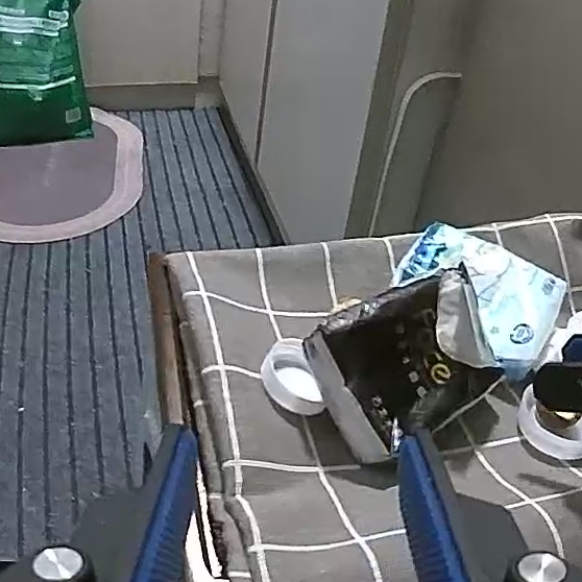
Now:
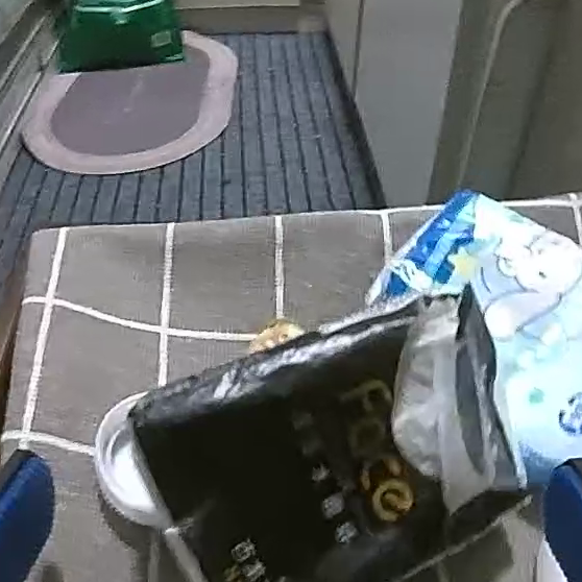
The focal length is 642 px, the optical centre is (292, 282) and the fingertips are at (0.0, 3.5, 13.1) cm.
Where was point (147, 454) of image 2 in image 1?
[330, 348]
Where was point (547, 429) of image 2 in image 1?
[504, 344]
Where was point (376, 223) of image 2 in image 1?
[382, 245]
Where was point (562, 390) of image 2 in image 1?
[509, 324]
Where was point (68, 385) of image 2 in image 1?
[232, 341]
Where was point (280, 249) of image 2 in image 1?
[328, 263]
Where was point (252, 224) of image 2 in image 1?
[310, 247]
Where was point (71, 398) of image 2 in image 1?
[236, 348]
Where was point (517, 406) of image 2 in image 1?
[487, 333]
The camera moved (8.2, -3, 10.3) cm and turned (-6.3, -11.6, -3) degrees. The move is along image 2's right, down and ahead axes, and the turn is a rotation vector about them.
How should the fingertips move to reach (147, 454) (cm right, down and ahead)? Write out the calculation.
In image 1: (330, 348)
Lens distortion: small
With the camera's turn undone = (330, 348) rotated by (6.3, 11.6, 3) degrees = (462, 283)
Parallax in x = 462 − 147 = 315 px
Pixels from centre = 462 − 292 = 170 px
Depth = (focal length × move right − pixels from centre × move ahead) / parallax = (642 × 8.2 − 170 × 10.3) / 315 = (5264.4 − 1751) / 315 = 3513.4 / 315 = 11.2 cm
Right of the camera ≈ -2.6 cm
Down from the camera ≈ 3.1 cm
From the fingertips = (right, down, depth) − fingertips = (-2.6, 3.1, 11.2) − (0.0, 3.5, 13.1) = (-2.6, -0.4, -1.9) cm
Between the fingers? maybe
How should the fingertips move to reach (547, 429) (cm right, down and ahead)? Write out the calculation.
In image 1: (504, 344)
Lens distortion: noticeable, but triangulation still works here
With the camera's turn undone = (504, 344) rotated by (6.3, 11.6, 3) degrees = (657, 291)
Parallax in y = 291 − 429 = -138 px
Pixels from centre = 291 − 282 = 9 px
Depth = (focal length × move down − pixels from centre × move ahead) / parallax = (642 × (-3) − 9 × 10.3) / (-138) = (-1926 − 92.7) / (-138) = -2018.7 / (-138) = 14.6 cm
Right of the camera ≈ 6.2 cm
Down from the camera ≈ 3.6 cm
From the fingertips = (right, down, depth) − fingertips = (6.2, 3.6, 14.6) − (0.0, 3.5, 13.1) = (6.2, 0.1, 1.5) cm
Between the fingers? no
